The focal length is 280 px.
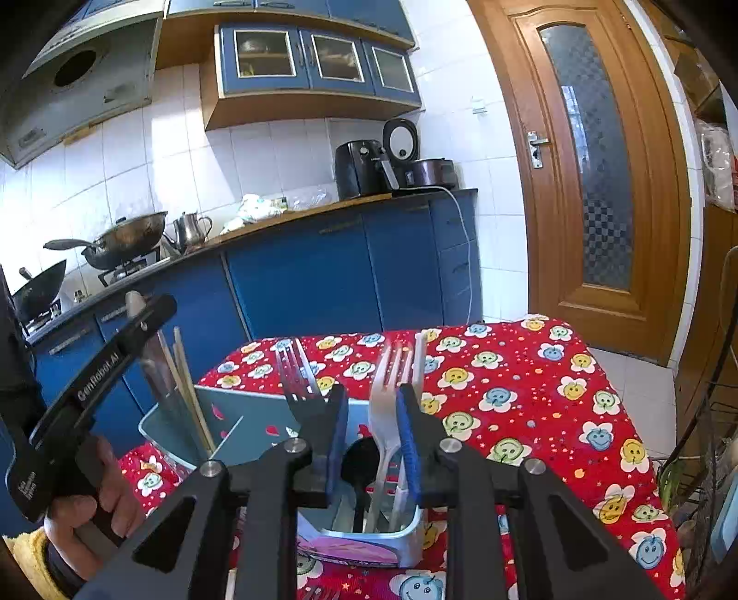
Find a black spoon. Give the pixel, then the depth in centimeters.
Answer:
[358,466], 14.6 centimeters

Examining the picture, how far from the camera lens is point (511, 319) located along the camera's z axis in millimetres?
1449

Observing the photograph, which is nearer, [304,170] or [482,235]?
[304,170]

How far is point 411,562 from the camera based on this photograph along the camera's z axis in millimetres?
129

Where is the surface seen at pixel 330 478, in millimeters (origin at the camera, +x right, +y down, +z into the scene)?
(-11, 43, 69)

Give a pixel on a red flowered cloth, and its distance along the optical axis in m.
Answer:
(531, 392), 0.249 m

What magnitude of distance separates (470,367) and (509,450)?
130mm

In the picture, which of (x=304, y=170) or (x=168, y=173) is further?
(x=304, y=170)

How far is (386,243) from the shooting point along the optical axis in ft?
3.215

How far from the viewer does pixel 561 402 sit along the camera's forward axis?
223mm

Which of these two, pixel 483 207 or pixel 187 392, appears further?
pixel 483 207

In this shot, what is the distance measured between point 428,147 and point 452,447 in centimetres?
166.1

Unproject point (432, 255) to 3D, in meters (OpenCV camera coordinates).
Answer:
(0.266, -0.280, 1.165)

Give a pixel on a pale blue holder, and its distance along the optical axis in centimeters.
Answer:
(258, 416), 17.1 centimeters

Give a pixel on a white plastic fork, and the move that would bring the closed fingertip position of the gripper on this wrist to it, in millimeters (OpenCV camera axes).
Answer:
(387, 416), offset (7, 11, 7)

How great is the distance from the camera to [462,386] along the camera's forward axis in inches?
11.24

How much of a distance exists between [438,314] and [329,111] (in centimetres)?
113.7

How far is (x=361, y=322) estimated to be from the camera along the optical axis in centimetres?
97.5

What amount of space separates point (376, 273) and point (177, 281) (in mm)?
643

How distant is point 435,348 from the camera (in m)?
0.366

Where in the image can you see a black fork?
(295, 374)

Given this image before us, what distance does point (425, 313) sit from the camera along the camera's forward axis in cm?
120.8
